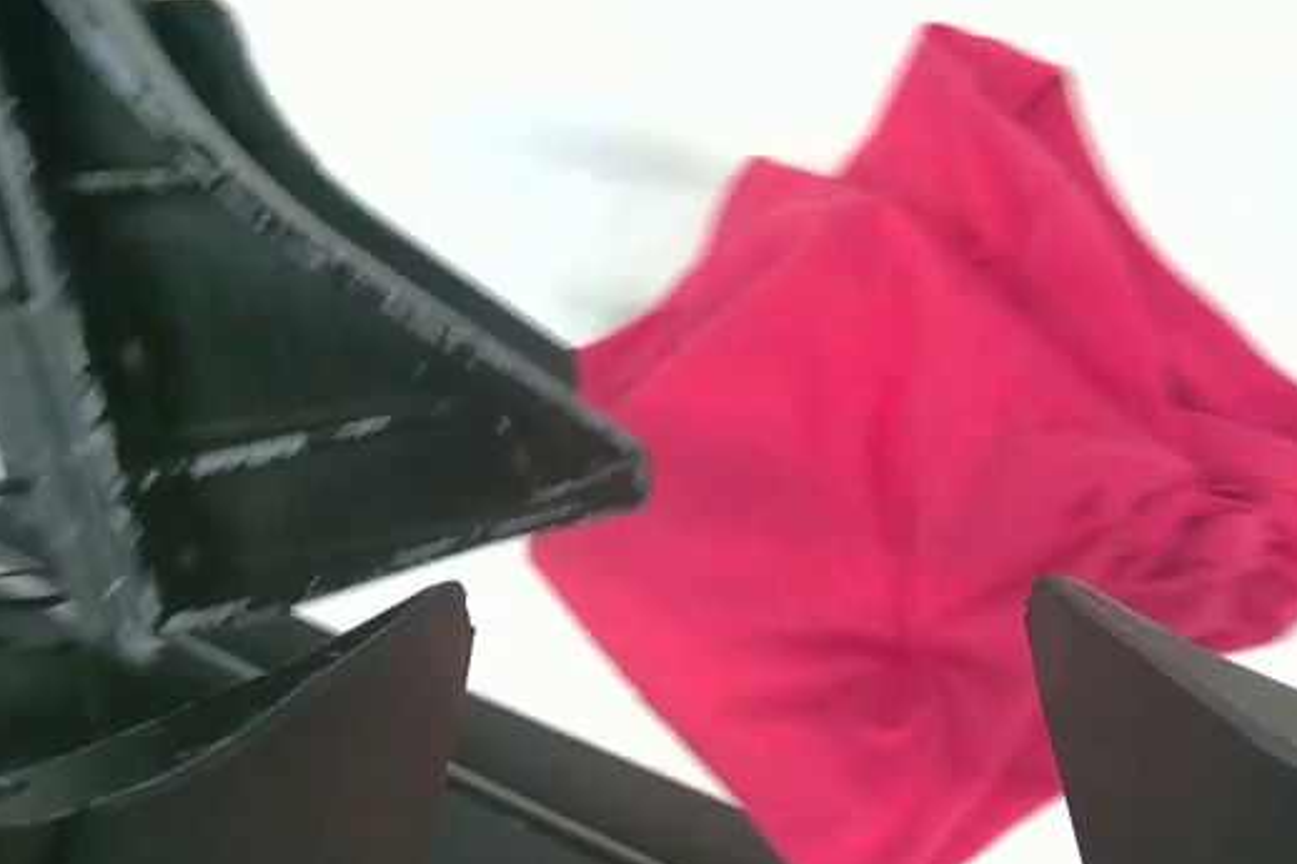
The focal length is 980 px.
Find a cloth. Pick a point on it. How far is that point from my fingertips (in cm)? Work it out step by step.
Where the fingertips would meet: pixel (752, 580), depth ≈ 14.9 cm
Cloth: pixel (927, 386), depth ≈ 32.1 cm
Ahead = object depth - fingertip depth = 32.1 - 14.9 = 17.2 cm
Right of the fingertips ≈ 5.6 cm
Down from the fingertips ≈ -4.3 cm
Total distance = sqrt(ahead^2 + right^2 + down^2) = sqrt(17.2^2 + 5.6^2 + (-4.3)^2) = 18.6 cm
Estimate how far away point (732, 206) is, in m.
0.362
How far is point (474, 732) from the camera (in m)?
0.385
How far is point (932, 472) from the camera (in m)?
0.308
